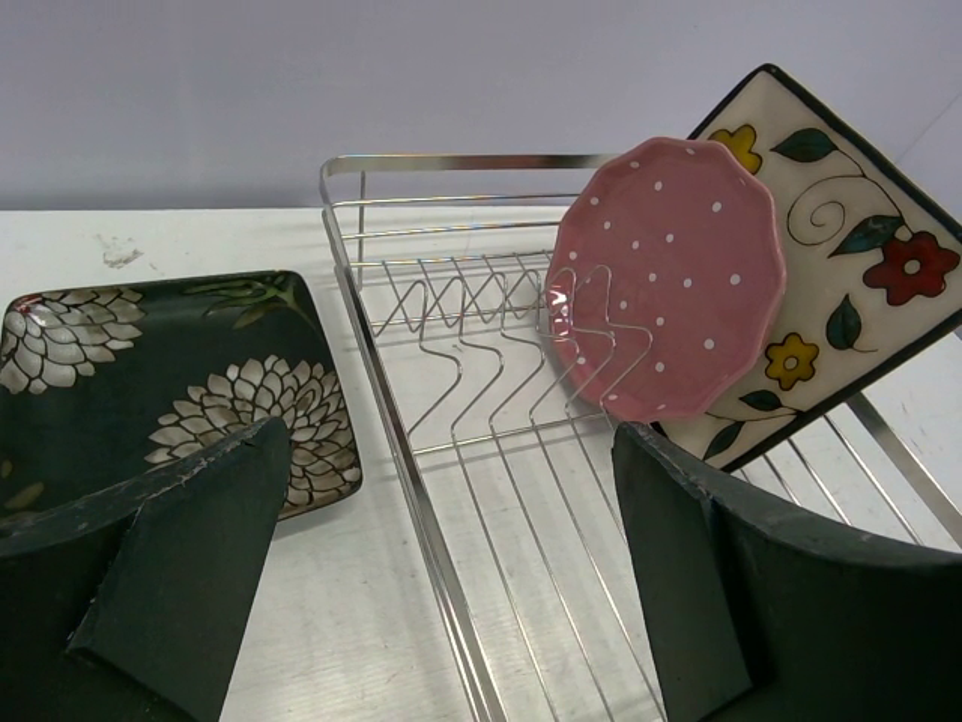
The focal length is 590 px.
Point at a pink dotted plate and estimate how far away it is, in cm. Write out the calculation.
Pixel: (666, 277)
Endpoints: (666, 139), (666, 417)
Span in the image = 417 - 139 = 278 px
True span ≈ 18.7 cm
Distance = focal length · true span / span in the image = 590 · 18.7 / 278 = 39.7 cm
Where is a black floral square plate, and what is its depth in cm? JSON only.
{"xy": [125, 379], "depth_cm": 37.9}
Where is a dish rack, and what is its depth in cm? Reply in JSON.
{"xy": [502, 458], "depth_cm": 42.3}
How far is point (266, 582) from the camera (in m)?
0.337
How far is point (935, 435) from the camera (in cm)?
55.0
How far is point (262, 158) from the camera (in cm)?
49.1
